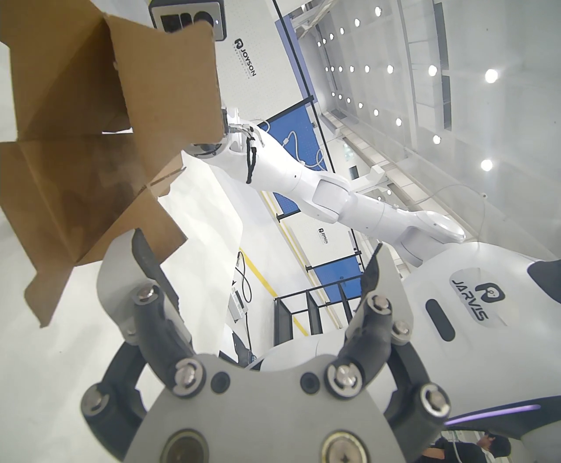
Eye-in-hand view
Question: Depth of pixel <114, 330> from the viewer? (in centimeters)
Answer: About 25.3 cm.

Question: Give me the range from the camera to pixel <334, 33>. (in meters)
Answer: That's 5.208 m.

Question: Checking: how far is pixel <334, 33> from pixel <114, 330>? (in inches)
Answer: Approximately 300.2 in.

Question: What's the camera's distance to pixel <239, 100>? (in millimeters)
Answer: Maybe 2561 mm.

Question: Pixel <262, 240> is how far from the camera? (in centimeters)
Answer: That's 274.2 cm.

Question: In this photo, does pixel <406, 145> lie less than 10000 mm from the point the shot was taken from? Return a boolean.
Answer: true

